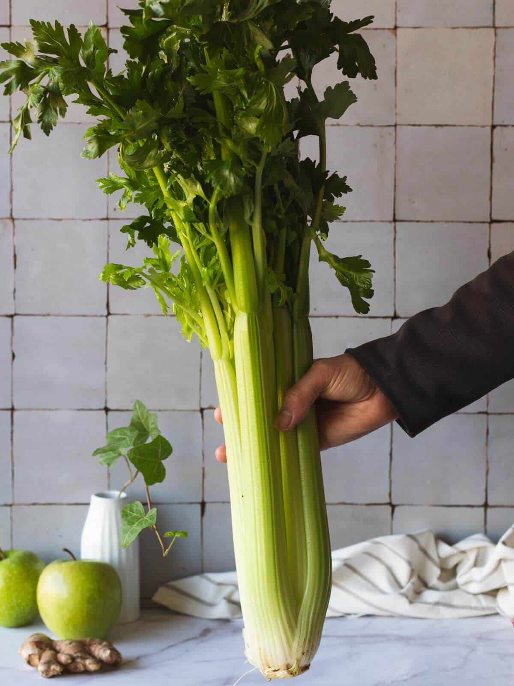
Query: From this photo, how wide is the white ceramic vase at column 112, row 549 (centimeters)?
Result: 6.1 centimeters
Query: Could you tell me the width of the green apple at column 79, row 598 (centimeters)?
Result: 8.1 centimeters
Query: The ginger root at column 67, row 654 from the white ceramic vase at column 112, row 549, distance (centimeters)?
Result: 13.0 centimeters
Query: What's the range from the camera to the green apple at column 79, row 598 (centimeters)?
Result: 92.8 centimeters
Query: How long is the white ceramic vase at column 112, row 549 in reality (centimeters)?
Result: 13.8 centimeters
Query: longest dimension the ginger root at column 67, row 654
Use centimeters.
Result: 9.5 centimeters
